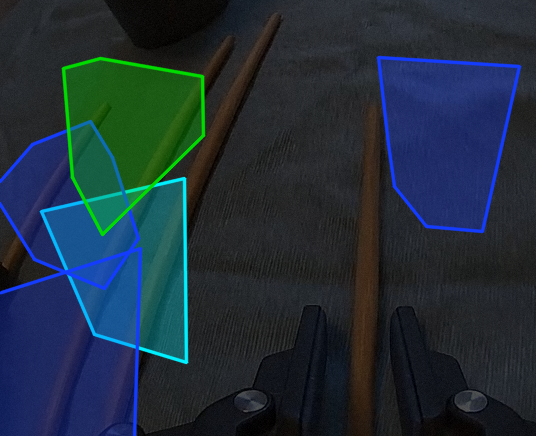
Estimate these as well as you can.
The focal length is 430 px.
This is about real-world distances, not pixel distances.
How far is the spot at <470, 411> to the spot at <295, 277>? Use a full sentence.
Measured in 3D, the distance from the spot at <470, 411> to the spot at <295, 277> is 8.1 centimetres.
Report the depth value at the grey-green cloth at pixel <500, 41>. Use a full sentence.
Seen from the camera, the grey-green cloth at pixel <500, 41> lies at a depth of 16.0 centimetres.
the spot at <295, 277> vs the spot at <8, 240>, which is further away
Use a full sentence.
As for the spot at <295, 277> and the spot at <8, 240>, the farther away is the spot at <8, 240>.
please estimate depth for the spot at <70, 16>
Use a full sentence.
In camera coordinates, the spot at <70, 16> has a depth of 32.3 centimetres.
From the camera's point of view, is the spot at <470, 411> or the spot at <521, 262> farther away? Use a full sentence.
Of the pair the spot at <521, 262> and the spot at <470, 411>, the one farther out is the spot at <521, 262>.
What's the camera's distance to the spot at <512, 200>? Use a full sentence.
In camera coordinates, the spot at <512, 200> has a depth of 12.8 centimetres.
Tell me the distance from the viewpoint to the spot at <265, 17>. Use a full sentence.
The distance from the camera to the spot at <265, 17> is 21.9 centimetres.
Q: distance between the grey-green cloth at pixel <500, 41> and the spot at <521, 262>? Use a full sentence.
Taking depth into account, the grey-green cloth at pixel <500, 41> and the spot at <521, 262> are 10.8 centimetres apart.
